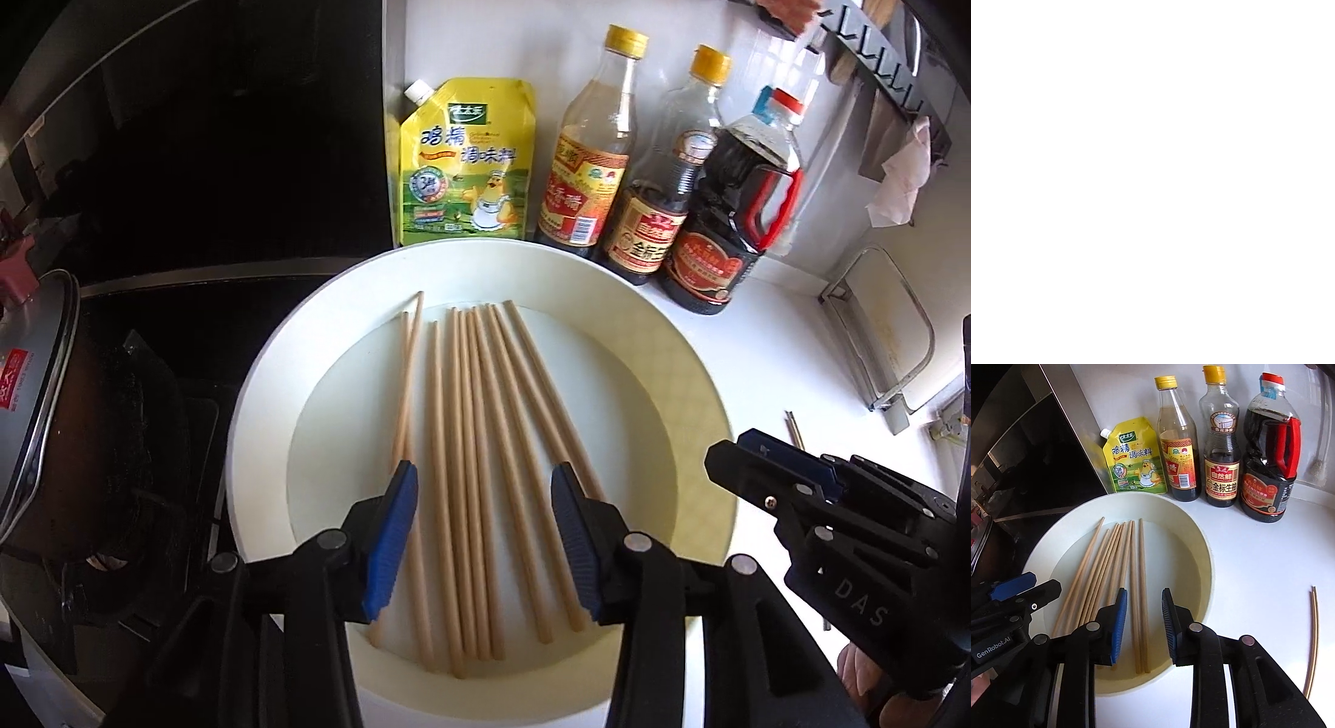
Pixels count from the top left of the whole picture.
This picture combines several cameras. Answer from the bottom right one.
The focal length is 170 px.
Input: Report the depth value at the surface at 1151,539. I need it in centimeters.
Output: 27.3 cm
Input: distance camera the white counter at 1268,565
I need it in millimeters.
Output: 227 mm
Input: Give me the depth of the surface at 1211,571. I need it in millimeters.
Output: 160 mm
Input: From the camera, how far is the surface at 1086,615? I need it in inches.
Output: 8.5 in
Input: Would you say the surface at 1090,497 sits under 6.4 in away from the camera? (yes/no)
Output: no
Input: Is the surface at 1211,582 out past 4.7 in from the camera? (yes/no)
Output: yes
